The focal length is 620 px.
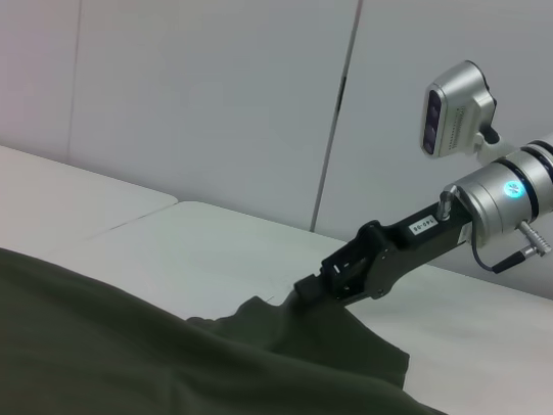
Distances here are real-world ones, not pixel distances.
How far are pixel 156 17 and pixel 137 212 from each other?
0.873ft

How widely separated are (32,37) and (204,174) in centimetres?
32.0

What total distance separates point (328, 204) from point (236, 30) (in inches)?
9.96

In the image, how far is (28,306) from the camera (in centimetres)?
47.9

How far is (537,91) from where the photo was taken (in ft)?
2.298

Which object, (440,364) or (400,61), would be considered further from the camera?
(400,61)

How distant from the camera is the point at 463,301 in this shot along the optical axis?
26.31 inches

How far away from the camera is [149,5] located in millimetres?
829

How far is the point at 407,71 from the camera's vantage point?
742 mm

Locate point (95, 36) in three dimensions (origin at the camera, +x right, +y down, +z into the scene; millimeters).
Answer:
(-250, -237, 862)

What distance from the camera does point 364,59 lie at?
75.4 cm

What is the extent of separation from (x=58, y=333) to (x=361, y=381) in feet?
0.714

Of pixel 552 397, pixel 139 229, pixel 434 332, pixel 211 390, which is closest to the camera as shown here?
pixel 211 390

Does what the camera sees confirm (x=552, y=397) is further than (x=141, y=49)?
No

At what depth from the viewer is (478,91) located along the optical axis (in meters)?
0.528

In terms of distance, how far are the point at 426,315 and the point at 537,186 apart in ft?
0.573

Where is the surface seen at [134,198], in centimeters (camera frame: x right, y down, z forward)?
(-18.6, -1.1, 81.3)

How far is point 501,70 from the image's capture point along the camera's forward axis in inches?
27.88

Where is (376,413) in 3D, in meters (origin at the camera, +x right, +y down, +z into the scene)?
(0.064, 0.132, 0.400)

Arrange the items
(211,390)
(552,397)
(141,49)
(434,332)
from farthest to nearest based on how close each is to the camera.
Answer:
(141,49)
(434,332)
(552,397)
(211,390)

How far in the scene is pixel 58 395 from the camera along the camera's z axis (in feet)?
1.256

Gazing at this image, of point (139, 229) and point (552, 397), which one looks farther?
point (139, 229)

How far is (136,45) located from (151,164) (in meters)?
0.162
